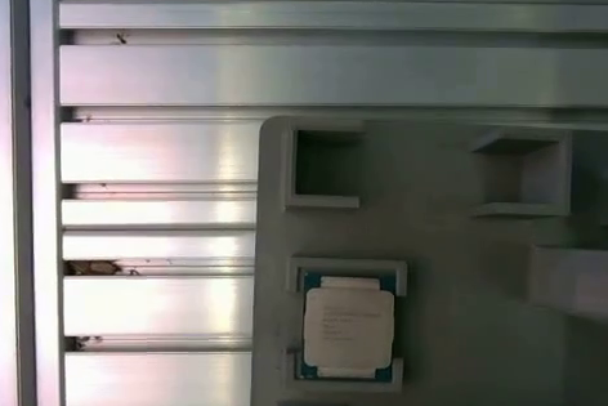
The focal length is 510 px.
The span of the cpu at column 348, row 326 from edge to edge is 1.7 in.
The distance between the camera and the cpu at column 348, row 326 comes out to 9.7 in.
